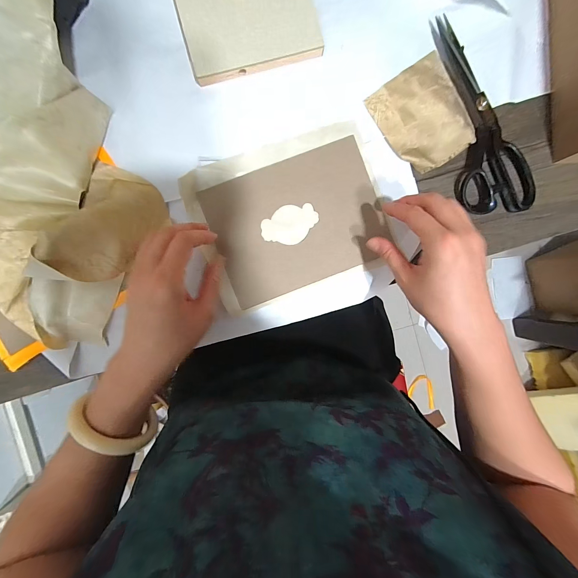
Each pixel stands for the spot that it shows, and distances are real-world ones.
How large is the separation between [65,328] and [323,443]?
1.031 ft

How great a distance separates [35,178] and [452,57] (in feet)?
1.590

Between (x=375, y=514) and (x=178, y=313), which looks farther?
(x=178, y=313)

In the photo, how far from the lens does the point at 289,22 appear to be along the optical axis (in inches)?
12.50

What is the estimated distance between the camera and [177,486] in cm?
18.5

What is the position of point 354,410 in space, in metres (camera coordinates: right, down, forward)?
(0.057, 0.106, 0.241)

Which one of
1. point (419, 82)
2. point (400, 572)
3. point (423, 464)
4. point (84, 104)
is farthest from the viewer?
point (419, 82)

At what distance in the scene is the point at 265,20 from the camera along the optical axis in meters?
0.317

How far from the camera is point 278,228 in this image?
335 mm

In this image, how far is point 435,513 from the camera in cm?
17.2

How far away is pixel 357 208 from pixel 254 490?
0.297 m

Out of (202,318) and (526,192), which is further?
(526,192)

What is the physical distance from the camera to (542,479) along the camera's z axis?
0.272m

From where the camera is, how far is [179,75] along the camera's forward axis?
332mm

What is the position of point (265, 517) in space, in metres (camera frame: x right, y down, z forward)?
(-0.014, 0.139, 0.168)

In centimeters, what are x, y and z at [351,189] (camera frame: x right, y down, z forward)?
(7.6, -12.1, 33.6)

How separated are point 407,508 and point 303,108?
0.396m

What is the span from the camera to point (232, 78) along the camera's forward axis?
1.071 ft

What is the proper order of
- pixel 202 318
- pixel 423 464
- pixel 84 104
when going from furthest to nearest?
pixel 84 104 → pixel 202 318 → pixel 423 464

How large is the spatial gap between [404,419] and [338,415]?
0.059 meters

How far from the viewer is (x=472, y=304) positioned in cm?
23.8

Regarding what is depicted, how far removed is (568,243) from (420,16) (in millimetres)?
1107

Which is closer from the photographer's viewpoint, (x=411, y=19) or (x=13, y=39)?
(x=13, y=39)
